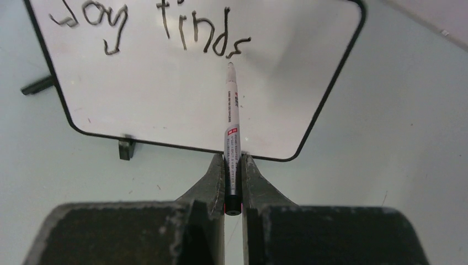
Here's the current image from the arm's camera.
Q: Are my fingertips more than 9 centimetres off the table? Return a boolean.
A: True
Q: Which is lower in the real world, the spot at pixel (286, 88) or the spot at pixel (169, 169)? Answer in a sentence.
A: The one that's lower is the spot at pixel (169, 169).
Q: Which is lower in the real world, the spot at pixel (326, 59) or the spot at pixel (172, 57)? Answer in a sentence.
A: The one that's lower is the spot at pixel (172, 57).
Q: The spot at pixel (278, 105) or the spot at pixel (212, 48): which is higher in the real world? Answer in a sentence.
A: Of the spot at pixel (278, 105) and the spot at pixel (212, 48), the spot at pixel (212, 48) is higher.
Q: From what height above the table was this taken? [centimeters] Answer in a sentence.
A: The camera is 34.0 centimetres above the table.
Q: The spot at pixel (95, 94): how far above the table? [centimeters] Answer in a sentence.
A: The spot at pixel (95, 94) is 6.9 centimetres above the table.
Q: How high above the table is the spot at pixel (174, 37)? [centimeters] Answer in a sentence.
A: Measured up from the table, the spot at pixel (174, 37) is at 13.1 centimetres.
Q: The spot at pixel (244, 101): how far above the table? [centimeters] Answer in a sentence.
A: Relative to the table, the height of the spot at pixel (244, 101) is 8.8 centimetres.
